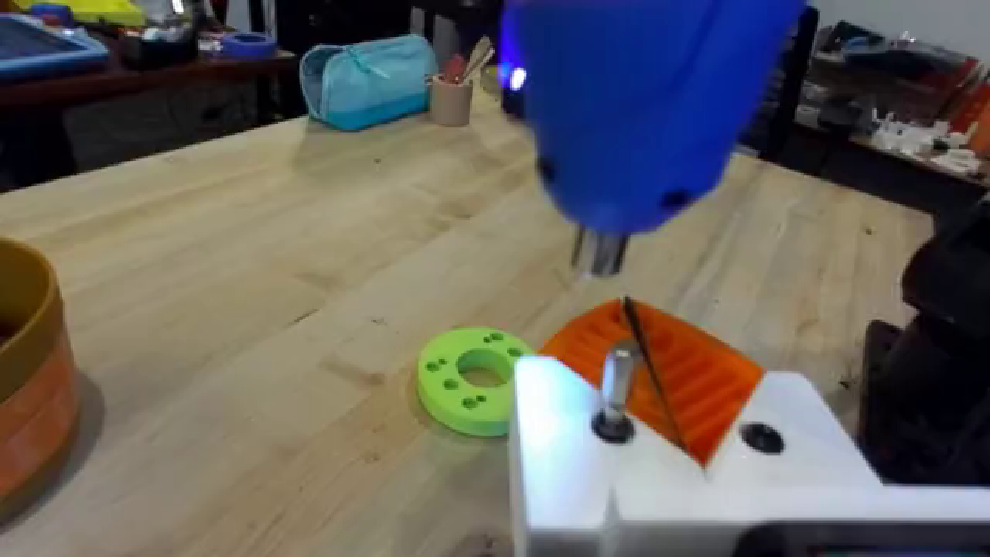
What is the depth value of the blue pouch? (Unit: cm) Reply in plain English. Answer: Measured from the camera, the blue pouch is 72.8 centimetres away.
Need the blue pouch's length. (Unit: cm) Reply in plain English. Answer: The longest side of the blue pouch is approximately 18.5 centimetres.
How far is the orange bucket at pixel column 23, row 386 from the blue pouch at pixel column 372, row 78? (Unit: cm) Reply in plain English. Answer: The estimated distance from the blue pouch to the orange bucket is 56.6 centimetres.
